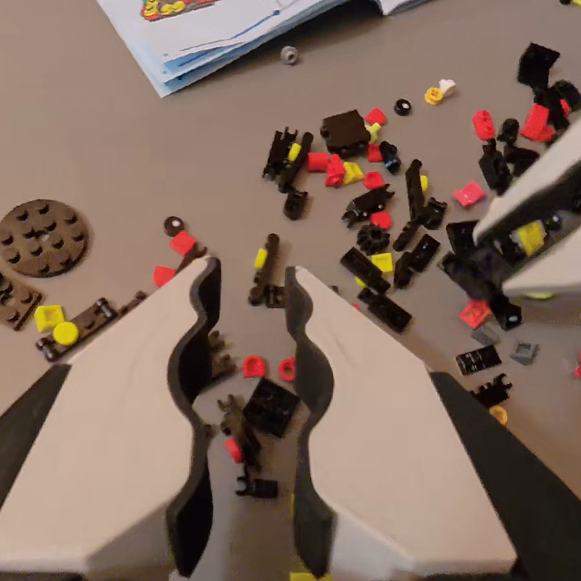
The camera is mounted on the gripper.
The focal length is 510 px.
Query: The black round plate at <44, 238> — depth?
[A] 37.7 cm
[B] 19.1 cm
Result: B
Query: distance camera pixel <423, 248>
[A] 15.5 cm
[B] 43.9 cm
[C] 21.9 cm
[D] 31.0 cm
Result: C
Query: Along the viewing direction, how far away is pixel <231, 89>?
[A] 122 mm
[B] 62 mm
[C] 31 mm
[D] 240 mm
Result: D
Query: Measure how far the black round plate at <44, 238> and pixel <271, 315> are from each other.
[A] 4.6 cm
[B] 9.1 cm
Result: B
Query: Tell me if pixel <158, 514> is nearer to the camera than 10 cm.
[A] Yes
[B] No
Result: A
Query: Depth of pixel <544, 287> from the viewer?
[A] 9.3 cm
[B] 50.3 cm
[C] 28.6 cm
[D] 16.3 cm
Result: D
